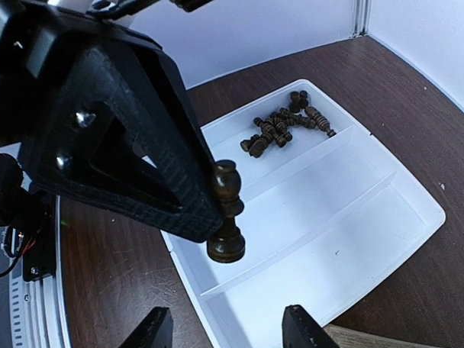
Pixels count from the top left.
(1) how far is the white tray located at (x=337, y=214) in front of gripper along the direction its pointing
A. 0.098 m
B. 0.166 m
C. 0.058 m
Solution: B.
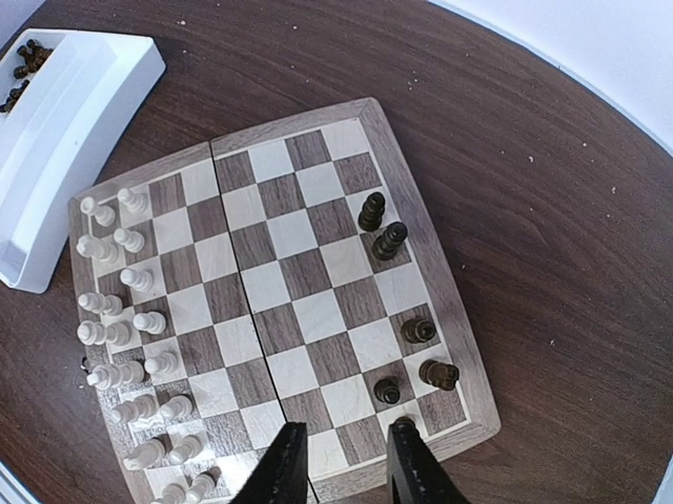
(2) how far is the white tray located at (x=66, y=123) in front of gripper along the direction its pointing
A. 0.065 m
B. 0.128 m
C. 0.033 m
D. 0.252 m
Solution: D.
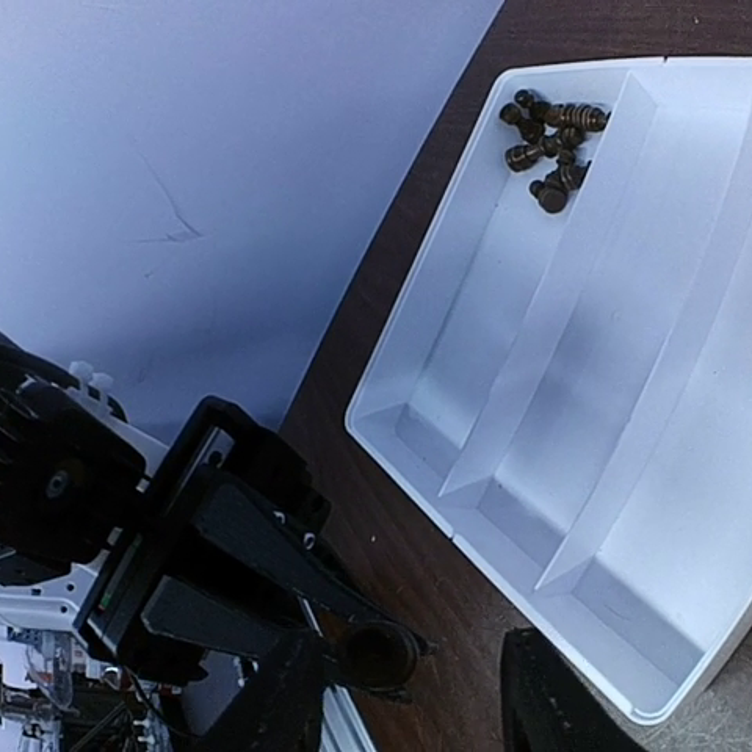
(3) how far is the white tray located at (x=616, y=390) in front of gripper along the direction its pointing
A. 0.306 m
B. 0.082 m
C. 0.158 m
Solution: C.
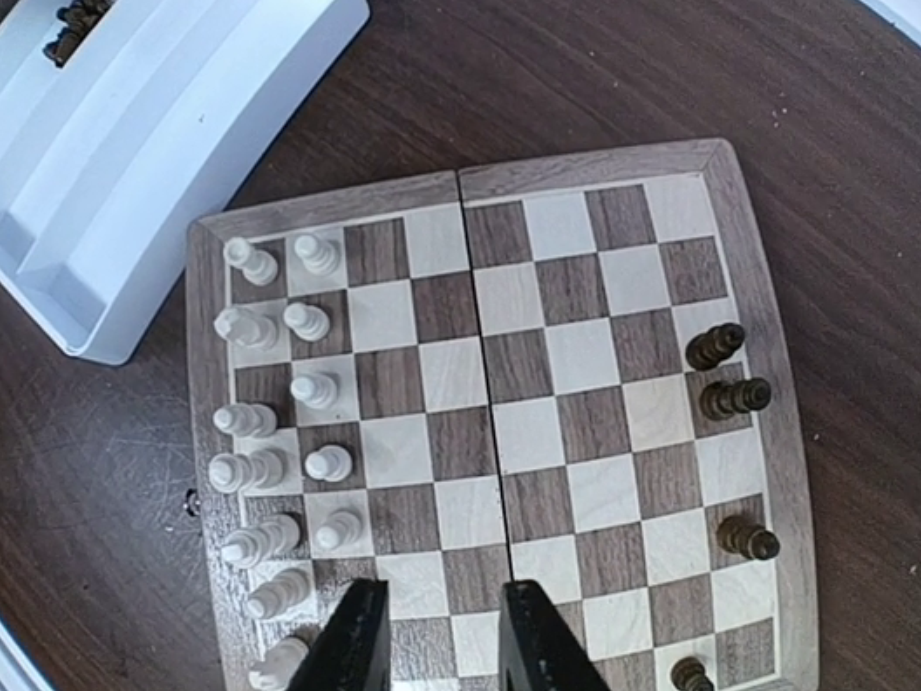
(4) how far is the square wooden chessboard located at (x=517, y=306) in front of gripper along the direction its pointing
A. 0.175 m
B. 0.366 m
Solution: A.
